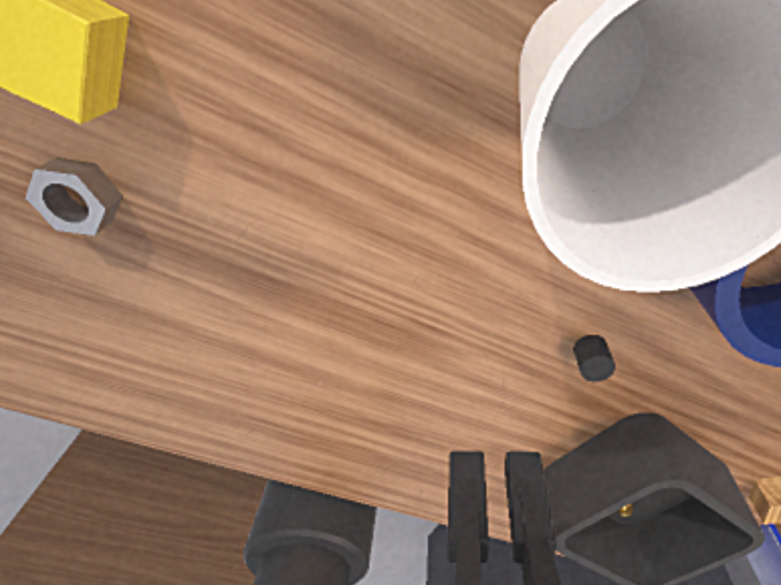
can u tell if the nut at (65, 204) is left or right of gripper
Left
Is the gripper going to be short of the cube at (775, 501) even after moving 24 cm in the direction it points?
No
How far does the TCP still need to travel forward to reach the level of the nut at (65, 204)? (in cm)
~9.4 cm
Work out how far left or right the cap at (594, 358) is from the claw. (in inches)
2.2 in right
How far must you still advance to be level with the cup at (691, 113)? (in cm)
~5.8 cm
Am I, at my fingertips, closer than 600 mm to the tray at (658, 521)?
Yes
